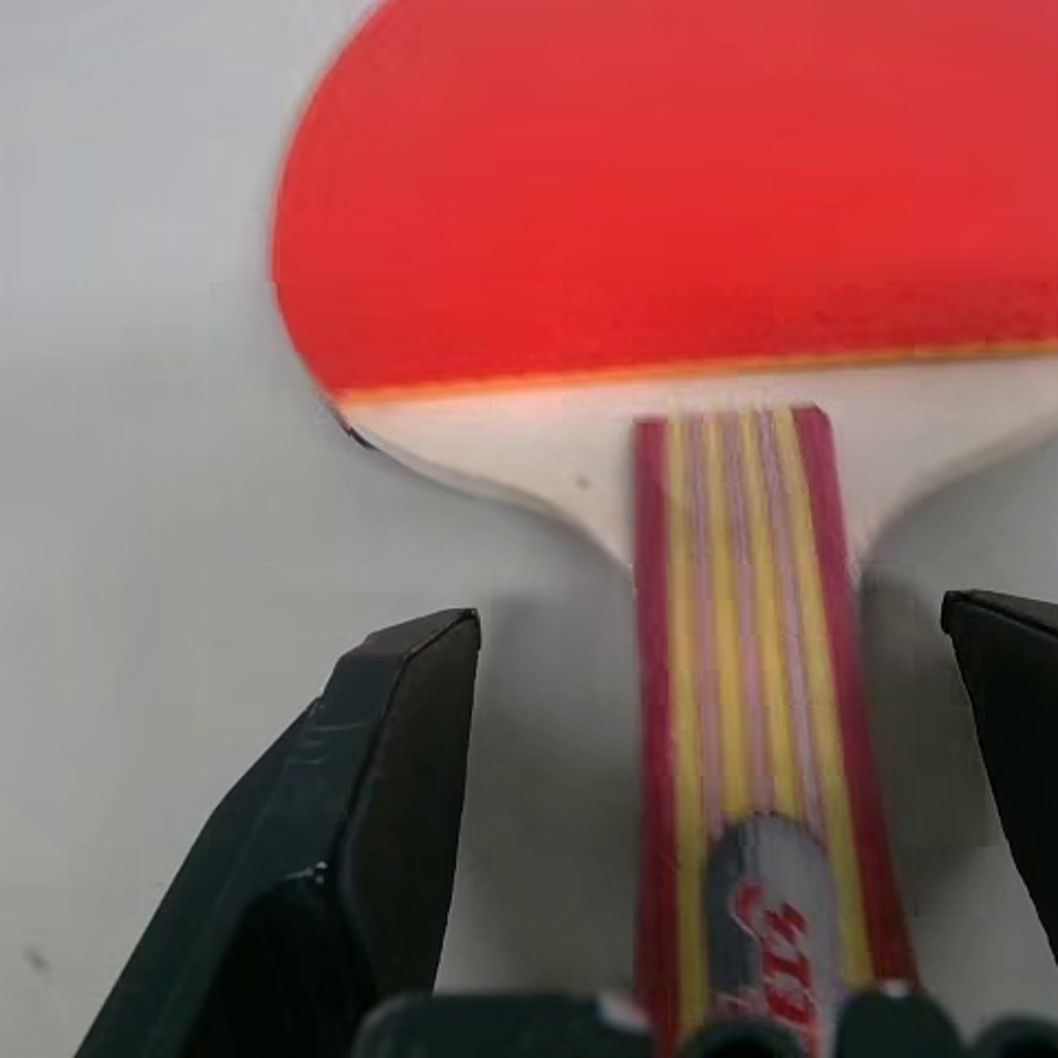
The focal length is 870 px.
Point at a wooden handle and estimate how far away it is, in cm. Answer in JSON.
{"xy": [772, 913], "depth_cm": 8.1}
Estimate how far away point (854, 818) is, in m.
0.087
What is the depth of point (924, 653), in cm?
10.7
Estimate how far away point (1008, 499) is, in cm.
11.4
